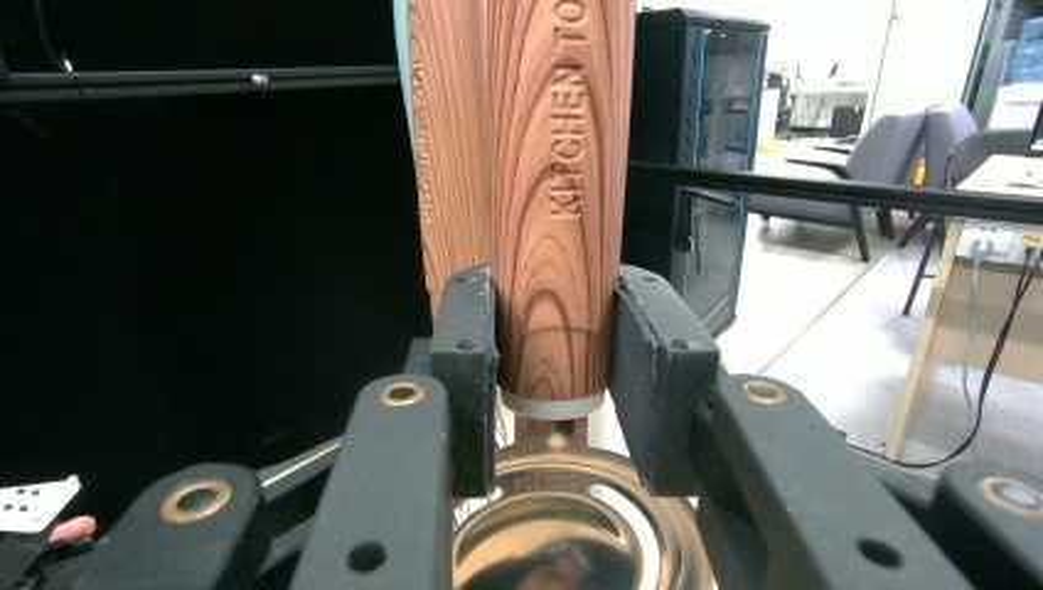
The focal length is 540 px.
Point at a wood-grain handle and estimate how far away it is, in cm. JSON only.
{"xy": [559, 40], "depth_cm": 8.1}
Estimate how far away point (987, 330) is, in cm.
121.5
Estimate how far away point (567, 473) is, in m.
0.092
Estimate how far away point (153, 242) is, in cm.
98.7
